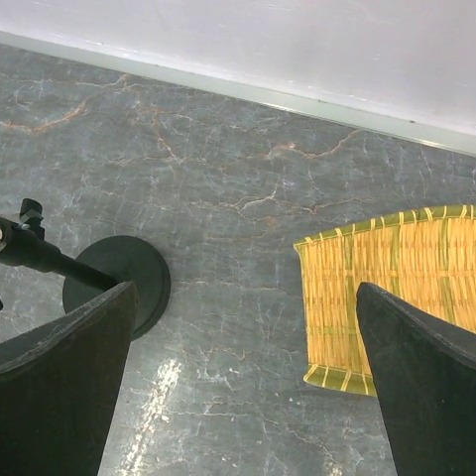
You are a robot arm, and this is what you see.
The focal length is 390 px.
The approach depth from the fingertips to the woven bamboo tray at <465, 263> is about 129 mm.
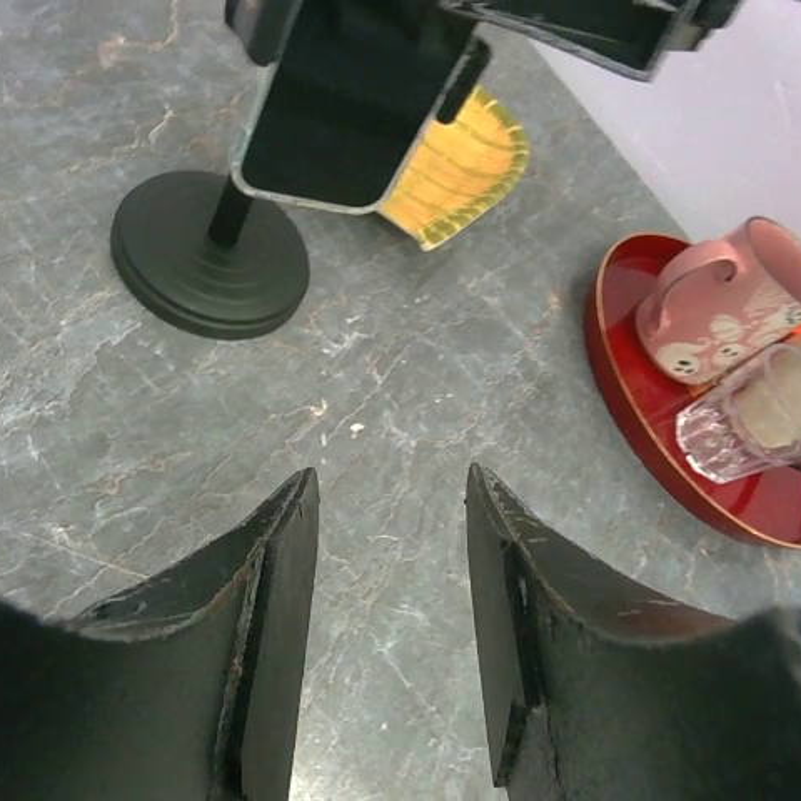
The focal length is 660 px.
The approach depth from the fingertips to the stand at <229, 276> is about 205 mm.
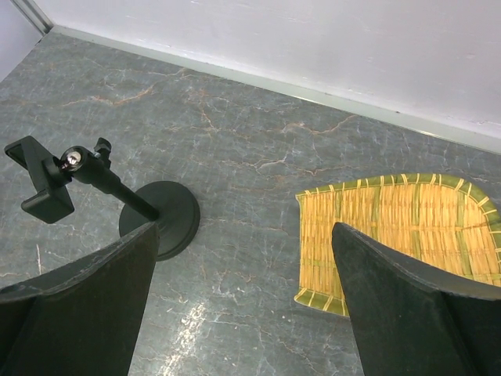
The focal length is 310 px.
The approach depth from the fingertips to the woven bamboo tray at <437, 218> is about 115 mm.
